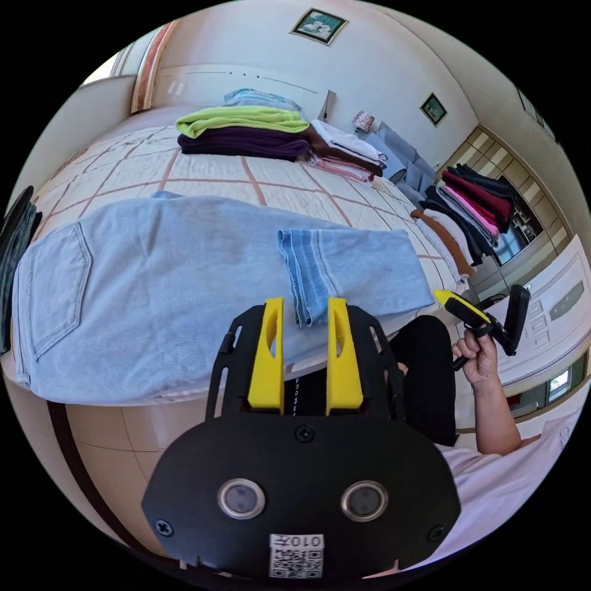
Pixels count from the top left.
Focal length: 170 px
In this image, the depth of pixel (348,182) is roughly 0.750 m.
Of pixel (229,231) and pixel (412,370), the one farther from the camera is pixel (412,370).
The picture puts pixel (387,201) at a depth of 0.851 m.
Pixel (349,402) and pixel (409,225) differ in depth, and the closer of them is pixel (349,402).
